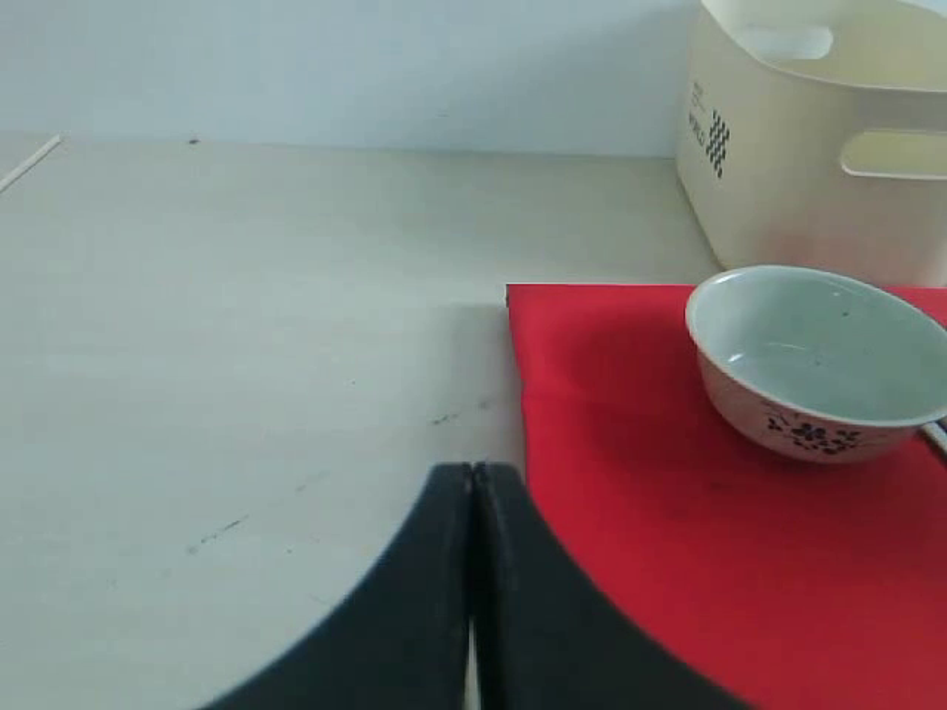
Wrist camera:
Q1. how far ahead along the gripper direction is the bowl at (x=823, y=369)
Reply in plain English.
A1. To be level with the bowl at (x=823, y=369), the gripper must still advance 10.3 inches.

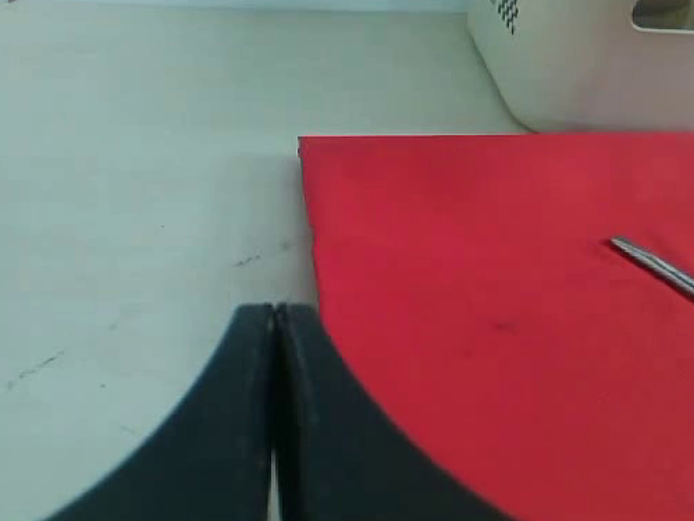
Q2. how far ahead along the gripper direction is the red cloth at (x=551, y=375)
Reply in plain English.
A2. To be level with the red cloth at (x=551, y=375), the gripper must still advance 6.3 inches.

